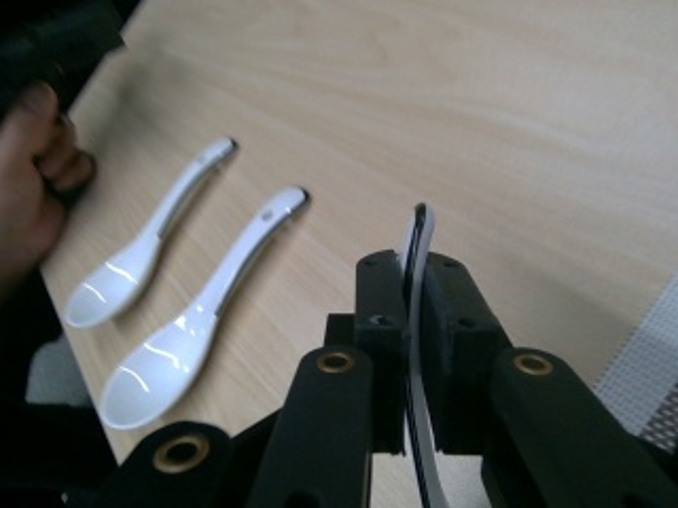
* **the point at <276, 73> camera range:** 0.271 meters
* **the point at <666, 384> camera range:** 0.115 meters
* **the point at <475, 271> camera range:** 0.156 meters
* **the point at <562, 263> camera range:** 0.140 meters
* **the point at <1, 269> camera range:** 0.331 meters
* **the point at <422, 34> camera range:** 0.212 meters
